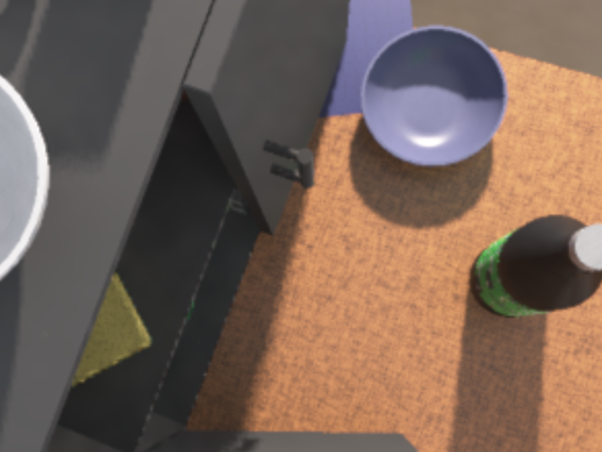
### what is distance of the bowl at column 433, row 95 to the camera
Around 96.0 centimeters

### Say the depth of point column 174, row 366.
Around 92.4 centimeters

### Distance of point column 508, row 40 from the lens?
Around 180.4 centimeters

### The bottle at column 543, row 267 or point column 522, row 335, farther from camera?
Point column 522, row 335

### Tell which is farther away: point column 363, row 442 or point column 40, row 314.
Point column 363, row 442

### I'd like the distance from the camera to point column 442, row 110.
Around 95.8 centimeters

